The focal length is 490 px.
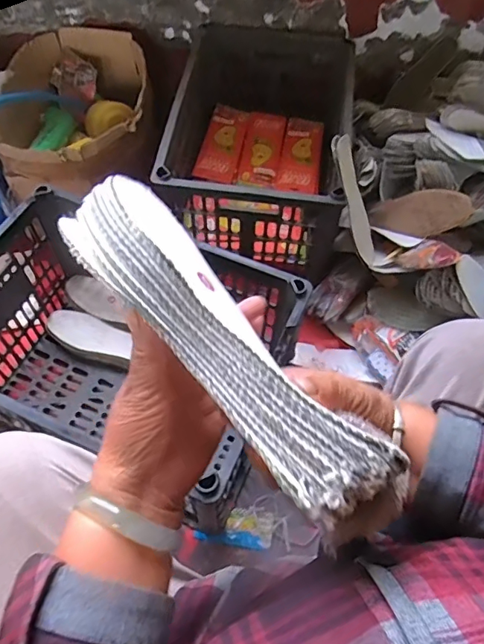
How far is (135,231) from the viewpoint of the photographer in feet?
0.875

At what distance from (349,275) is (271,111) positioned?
526 millimetres

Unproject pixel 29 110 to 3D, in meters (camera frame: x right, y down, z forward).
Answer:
(-0.460, -0.459, 1.057)

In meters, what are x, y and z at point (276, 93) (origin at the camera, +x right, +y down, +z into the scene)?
(0.085, -0.561, 1.196)

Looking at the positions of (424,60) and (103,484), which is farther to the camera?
(424,60)

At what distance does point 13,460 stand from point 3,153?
69.0cm

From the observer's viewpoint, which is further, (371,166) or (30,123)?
(30,123)

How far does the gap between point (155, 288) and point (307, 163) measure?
981 millimetres

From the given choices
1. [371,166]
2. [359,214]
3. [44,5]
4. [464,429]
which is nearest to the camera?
[464,429]

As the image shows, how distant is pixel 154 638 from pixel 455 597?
163 millimetres

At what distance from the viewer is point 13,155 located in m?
0.868

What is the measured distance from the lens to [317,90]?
1166 millimetres

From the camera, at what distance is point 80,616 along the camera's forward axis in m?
0.255

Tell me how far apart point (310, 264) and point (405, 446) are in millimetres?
725

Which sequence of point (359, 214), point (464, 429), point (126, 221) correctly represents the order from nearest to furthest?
point (126, 221), point (464, 429), point (359, 214)

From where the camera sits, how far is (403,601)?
9.02 inches

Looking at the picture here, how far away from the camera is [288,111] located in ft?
4.016

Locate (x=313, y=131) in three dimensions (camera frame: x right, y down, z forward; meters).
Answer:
(0.185, -0.494, 1.267)

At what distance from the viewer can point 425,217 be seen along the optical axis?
87.0 cm

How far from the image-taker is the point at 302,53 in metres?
1.116

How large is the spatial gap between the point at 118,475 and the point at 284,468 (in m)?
0.109

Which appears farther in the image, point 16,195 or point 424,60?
point 424,60

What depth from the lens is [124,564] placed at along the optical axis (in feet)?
0.904
